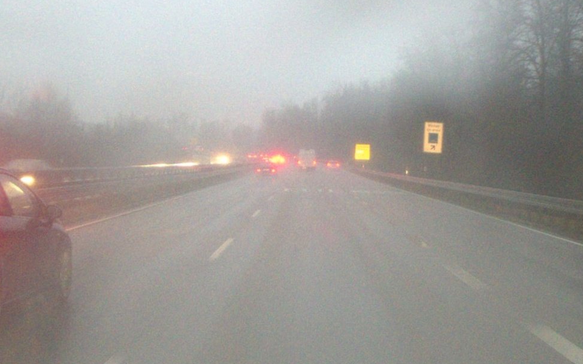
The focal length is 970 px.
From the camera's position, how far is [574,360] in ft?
24.6

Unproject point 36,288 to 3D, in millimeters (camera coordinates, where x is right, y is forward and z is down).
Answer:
(-2325, 8966, 921)

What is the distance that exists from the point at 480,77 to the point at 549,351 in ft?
178

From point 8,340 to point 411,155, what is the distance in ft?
180

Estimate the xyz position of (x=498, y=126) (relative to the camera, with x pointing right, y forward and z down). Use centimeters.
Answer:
(1317, 6087, -340)

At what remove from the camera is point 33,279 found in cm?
905

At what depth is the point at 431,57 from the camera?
2411 inches

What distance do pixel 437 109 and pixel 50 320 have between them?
53.8 metres

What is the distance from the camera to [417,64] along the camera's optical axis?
61.3 meters

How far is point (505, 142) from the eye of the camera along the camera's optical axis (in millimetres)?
60729

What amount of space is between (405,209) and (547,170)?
75.9 feet

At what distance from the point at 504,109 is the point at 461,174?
4.76 metres

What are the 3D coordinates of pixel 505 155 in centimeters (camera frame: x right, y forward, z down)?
(1353, 6059, -161)

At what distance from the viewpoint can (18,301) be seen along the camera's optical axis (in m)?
8.72

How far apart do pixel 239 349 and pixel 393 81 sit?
5460cm

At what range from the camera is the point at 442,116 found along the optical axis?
202 feet

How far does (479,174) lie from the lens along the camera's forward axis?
61105 mm

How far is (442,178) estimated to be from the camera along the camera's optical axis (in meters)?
61.6
